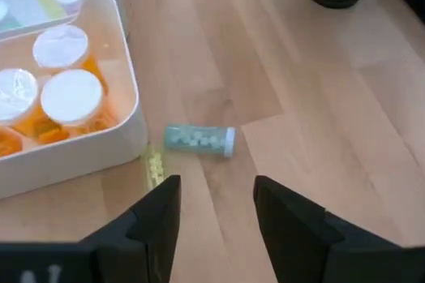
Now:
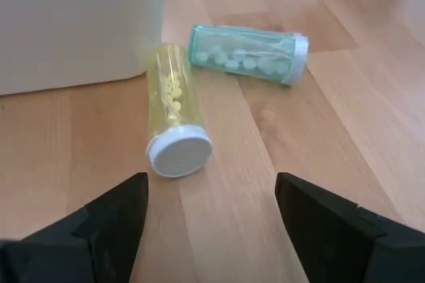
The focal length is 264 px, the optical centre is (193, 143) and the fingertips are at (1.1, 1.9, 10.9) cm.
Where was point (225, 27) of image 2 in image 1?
[183, 126]
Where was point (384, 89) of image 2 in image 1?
[293, 148]
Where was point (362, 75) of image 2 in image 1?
[280, 137]
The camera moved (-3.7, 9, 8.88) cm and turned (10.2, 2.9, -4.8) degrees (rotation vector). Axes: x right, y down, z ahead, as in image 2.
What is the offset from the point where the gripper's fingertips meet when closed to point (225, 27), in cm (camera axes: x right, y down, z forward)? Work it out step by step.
Same point in image 1: (183, 126)
Lens distortion: small
Without the rotation = (183, 126) rotated by (-10.2, -2.9, 4.8) degrees = (169, 172)
Parallax in y = 172 - 27 = 145 px
Pixels from centre = 172 - 143 = 29 px
Depth = (focal length * move down - pixels from centre * move ahead) / parallax = (264 * 9 - 29 * 8.88) / 145 = (2376 - 257.52) / 145 = 2118.48 / 145 = 14.6 cm
Right of the camera = (x - centre x) * depth / focal length = (225 - 193) * 14.6 / 264 = 1.8 cm
Down from the camera = (y - centre y) * depth / focal length = (27 - 143) * 14.6 / 264 = -6.4 cm
Offset = (right, down, depth) - fingertips = (1.8, -6.4, 14.6) - (1.1, 1.9, 10.9) = (0.7, -8.3, 3.7) cm
If I closed now, would that point be between the fingertips? no
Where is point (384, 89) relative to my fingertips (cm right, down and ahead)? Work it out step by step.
Same point in image 1: (293, 148)
Lens distortion: small
Without the rotation = (293, 148) rotated by (-10.2, -2.9, 4.8) degrees = (277, 203)
Parallax in y = 203 - 89 = 114 px
Pixels from centre = 203 - 143 = 60 px
Depth = (focal length * move down - pixels from centre * move ahead) / parallax = (264 * 9 - 60 * 8.88) / 114 = (2376 - 532.8) / 114 = 1843.2 / 114 = 16.2 cm
Right of the camera ~ 11.9 cm
Down from the camera ~ -3.3 cm
Offset = (right, down, depth) - fingertips = (11.9, -3.3, 16.2) - (1.1, 1.9, 10.9) = (10.8, -5.2, 5.3) cm
If I closed now, would that point be between the fingertips? no
